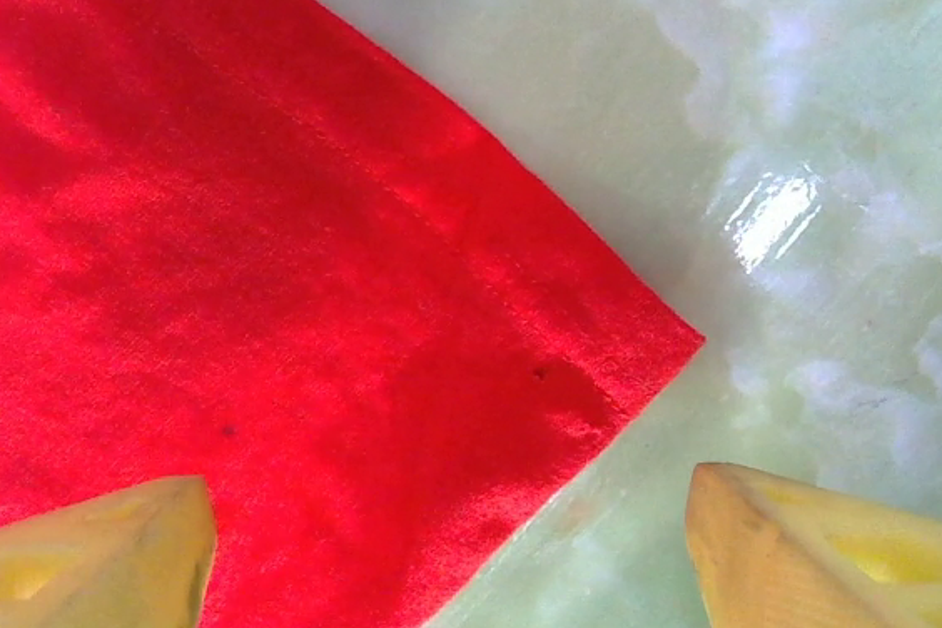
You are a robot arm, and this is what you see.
Q: Are my finger tips less than 1.8 inches off from the red cloth at pixel [207, 243]? Return a boolean.
A: False
